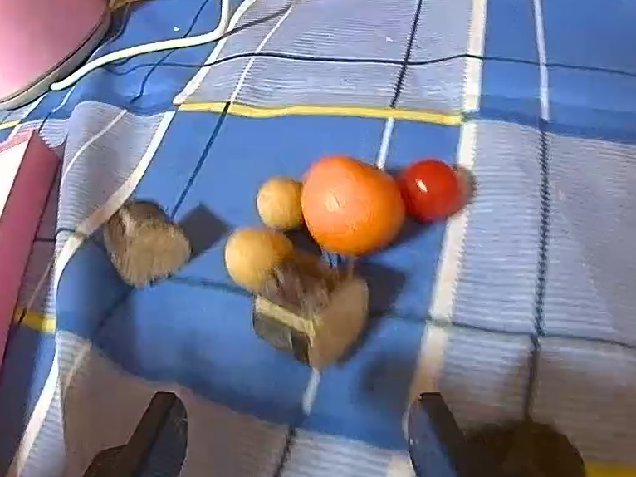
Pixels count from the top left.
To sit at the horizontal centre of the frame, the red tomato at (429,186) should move left.
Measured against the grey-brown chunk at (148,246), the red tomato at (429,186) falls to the right in the image.
